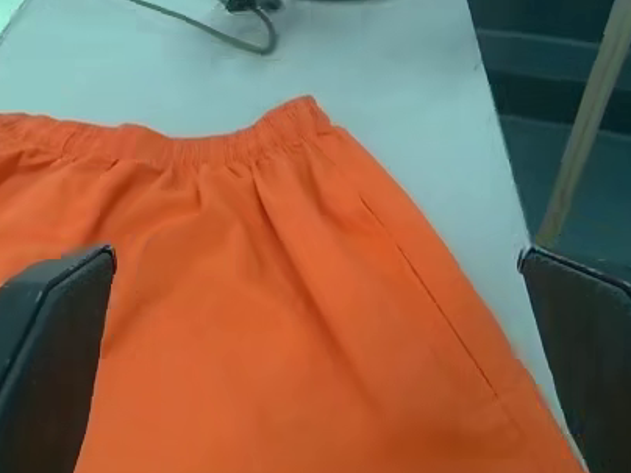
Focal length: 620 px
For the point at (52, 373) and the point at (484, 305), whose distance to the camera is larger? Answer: point at (484, 305)
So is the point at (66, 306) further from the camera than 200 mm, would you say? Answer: No.
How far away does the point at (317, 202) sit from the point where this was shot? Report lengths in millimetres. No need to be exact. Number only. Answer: 315
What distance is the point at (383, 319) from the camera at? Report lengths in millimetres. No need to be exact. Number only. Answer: 262
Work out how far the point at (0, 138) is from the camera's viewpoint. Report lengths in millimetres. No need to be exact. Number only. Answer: 363
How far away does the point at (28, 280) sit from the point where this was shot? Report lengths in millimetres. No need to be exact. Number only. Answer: 78
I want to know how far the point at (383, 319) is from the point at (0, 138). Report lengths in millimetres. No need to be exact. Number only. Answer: 263
